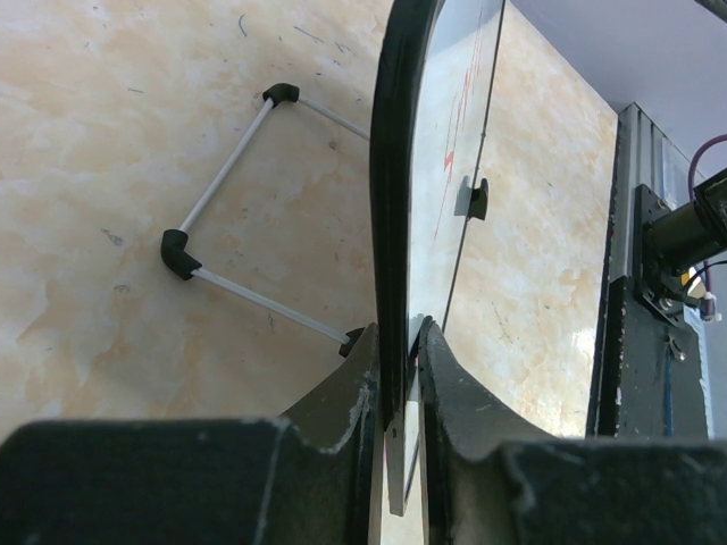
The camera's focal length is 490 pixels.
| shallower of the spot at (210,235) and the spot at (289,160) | the spot at (210,235) |
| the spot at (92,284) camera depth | 220mm |
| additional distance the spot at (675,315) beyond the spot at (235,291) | 220mm |
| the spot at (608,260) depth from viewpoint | 470mm |
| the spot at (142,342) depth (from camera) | 220mm |
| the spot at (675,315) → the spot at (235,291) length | 439mm |
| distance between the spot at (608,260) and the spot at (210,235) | 385mm |
